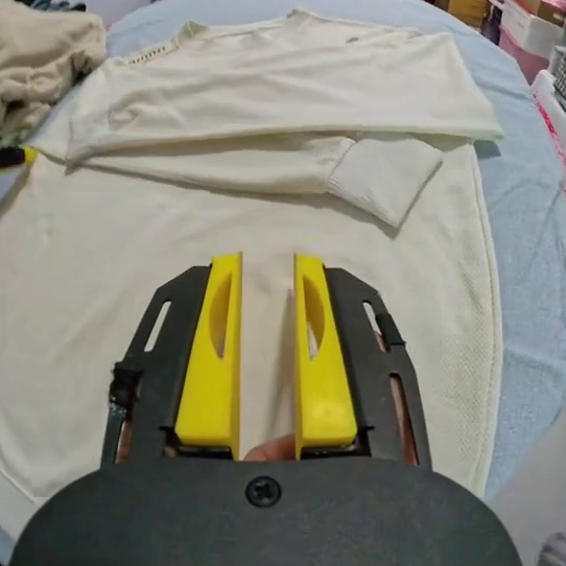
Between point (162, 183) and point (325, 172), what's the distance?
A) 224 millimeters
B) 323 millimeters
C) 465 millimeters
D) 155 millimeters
D) 155 millimeters
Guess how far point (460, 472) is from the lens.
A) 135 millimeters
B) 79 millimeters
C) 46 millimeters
A) 135 millimeters
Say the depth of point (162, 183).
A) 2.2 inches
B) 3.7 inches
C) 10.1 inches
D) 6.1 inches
C) 10.1 inches
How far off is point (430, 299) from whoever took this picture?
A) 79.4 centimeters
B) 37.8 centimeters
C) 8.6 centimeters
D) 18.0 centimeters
D) 18.0 centimeters
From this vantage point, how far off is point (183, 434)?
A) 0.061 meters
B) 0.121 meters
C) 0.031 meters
A) 0.061 meters
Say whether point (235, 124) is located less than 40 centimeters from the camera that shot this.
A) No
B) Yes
B) Yes
